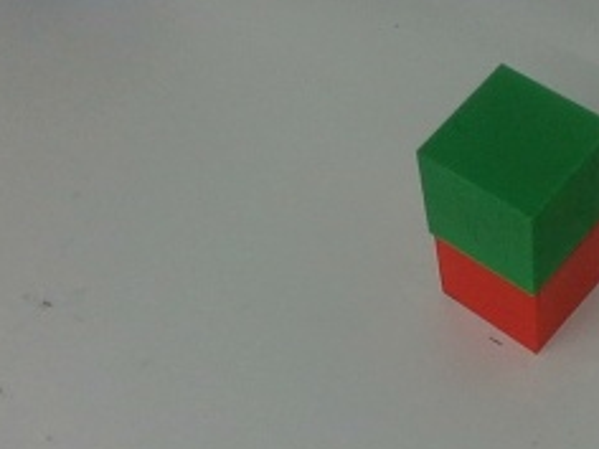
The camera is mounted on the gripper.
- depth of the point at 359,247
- It's 19.0 in away.
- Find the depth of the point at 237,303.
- Somewhere near 18.9 in.
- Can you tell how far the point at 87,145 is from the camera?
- 21.1 in from the camera.
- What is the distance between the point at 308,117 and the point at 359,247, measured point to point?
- Straight line: 2.9 in.
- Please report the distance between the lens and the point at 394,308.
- Roughly 18.3 in.
